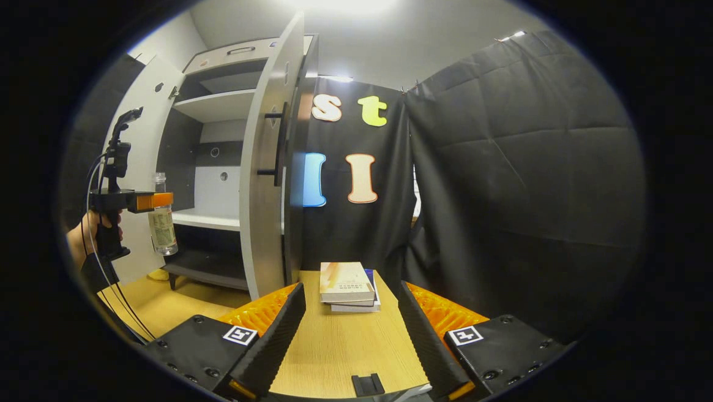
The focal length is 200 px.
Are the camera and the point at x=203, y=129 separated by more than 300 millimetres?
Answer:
Yep.
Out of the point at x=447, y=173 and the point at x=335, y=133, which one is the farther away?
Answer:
point at x=335, y=133
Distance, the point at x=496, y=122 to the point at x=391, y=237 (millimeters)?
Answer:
856
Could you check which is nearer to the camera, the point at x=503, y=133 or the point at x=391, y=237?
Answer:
point at x=503, y=133
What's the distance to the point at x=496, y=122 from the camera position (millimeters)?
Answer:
552
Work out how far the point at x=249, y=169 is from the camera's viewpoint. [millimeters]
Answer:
229
